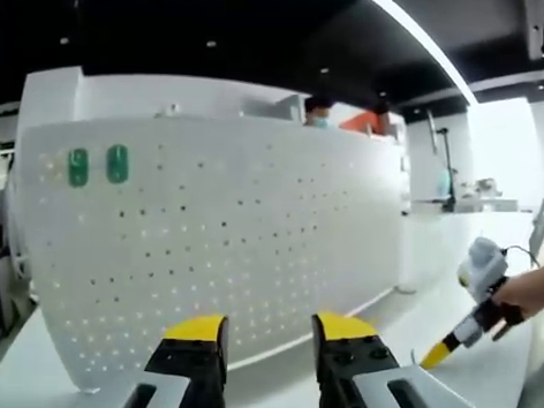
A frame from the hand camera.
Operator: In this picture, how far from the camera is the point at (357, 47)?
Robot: 248.2 centimetres
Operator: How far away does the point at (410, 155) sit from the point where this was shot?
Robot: 463.4 centimetres
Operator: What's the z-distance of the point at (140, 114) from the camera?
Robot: 229.3 centimetres
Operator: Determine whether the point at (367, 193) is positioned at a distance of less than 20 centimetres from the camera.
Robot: No
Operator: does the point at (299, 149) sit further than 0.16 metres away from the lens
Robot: Yes
